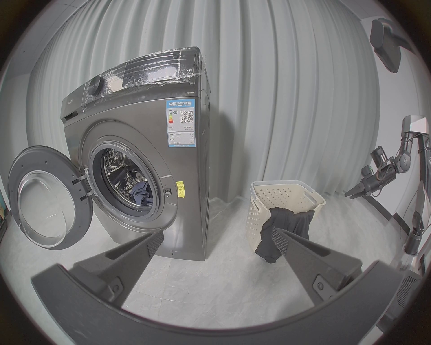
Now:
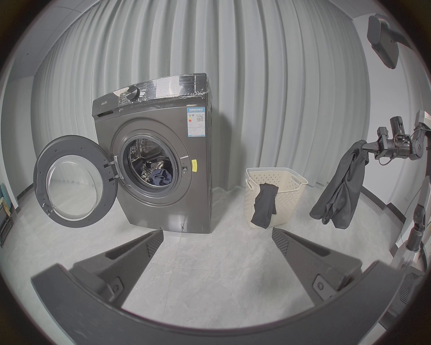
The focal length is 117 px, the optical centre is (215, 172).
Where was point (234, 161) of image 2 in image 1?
[236, 170]
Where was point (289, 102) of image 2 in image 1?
[301, 102]
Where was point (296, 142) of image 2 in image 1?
[307, 149]
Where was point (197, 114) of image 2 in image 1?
[182, 110]
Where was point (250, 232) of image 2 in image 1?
[253, 257]
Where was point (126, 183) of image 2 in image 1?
[102, 202]
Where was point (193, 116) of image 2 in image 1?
[176, 114]
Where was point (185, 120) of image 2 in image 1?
[164, 121]
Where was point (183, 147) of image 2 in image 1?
[163, 163]
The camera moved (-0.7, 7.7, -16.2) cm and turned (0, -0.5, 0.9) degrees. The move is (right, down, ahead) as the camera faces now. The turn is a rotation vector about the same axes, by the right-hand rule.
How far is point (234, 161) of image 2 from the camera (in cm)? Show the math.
In image 1: (236, 170)
Lens distortion: small
Corrected for the turn = (236, 170) rotated by (0, 0.5, -0.9) degrees = (237, 170)
Parallax in y = 170 - 161 = 9 px, too small to triangulate
Estimated depth ≈ 103.7 cm
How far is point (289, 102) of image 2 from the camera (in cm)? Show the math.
In image 1: (301, 102)
Lens distortion: too large to triangulate
Estimated depth ≈ 84.6 cm
